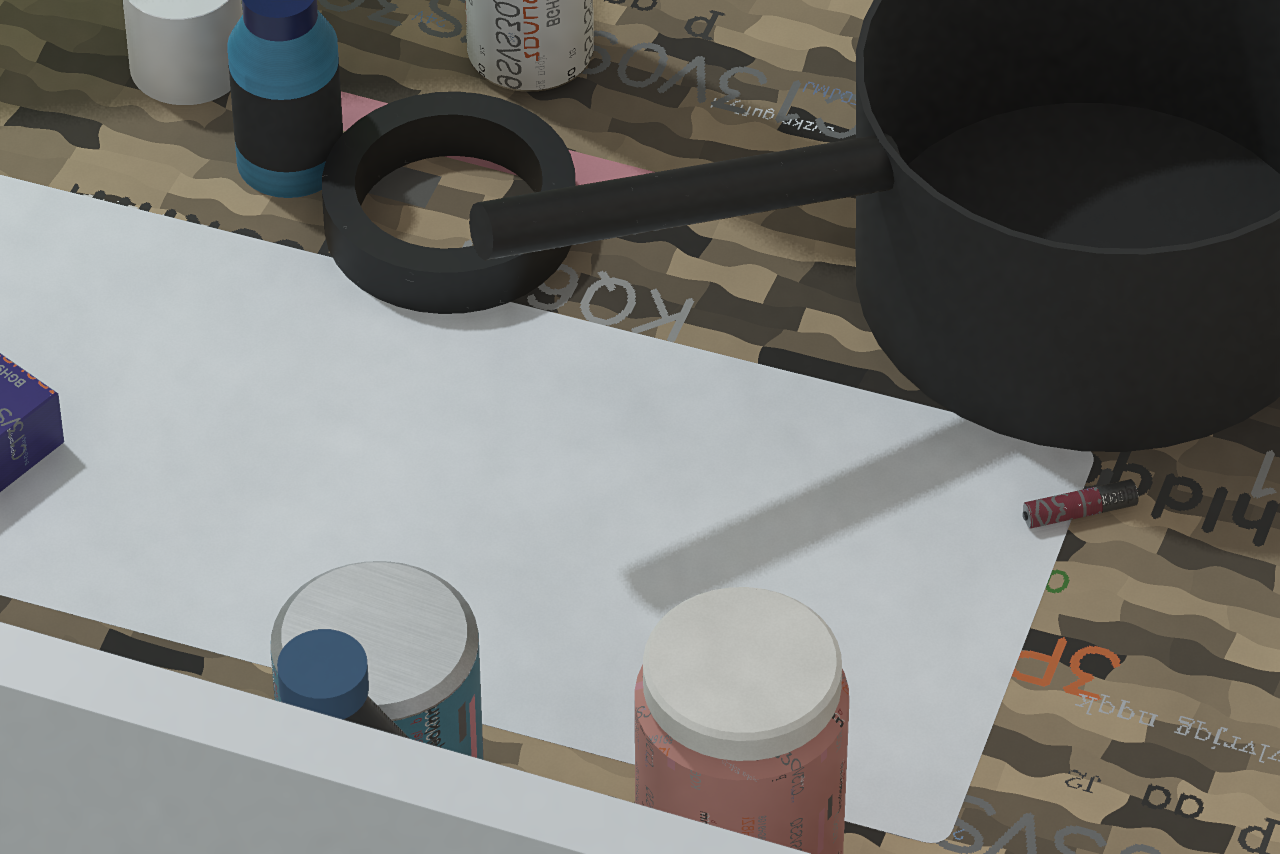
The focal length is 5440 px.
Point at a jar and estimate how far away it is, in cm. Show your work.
Position in the image: (745, 719)
Endpoints: (635, 714), (848, 723)
Size in the image = sqrt((848 - 635)^2 + (723 - 714)^2) = 213 px
Physical size: about 7.4 cm
Distance = focal length * physical size / size in the image = 5440 * 7.4 / 213 = 189.0 cm
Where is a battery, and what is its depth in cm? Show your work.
Position in the image: (1080, 503)
Endpoints: (1023, 516), (1137, 491)
Size in the image = sqrt((1137 - 1023)^2 + (516 - 491)^2) = 117 px
Physical size: about 4.6 cm
Distance = focal length * physical size / size in the image = 5440 * 4.6 / 117 = 213.9 cm
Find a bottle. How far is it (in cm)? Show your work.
Position in the image: (284, 95)
Endpoints: (231, 101), (340, 94)
Size in the image = sqrt((340 - 231)^2 + (101 - 94)^2) = 109 px
Physical size: about 4.4 cm
Distance = focal length * physical size / size in the image = 5440 * 4.4 / 109 = 219.6 cm
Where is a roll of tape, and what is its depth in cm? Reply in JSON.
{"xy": [426, 138], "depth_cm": 223.3}
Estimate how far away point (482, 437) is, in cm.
213.8
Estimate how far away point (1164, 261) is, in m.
2.05
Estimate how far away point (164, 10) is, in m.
2.23
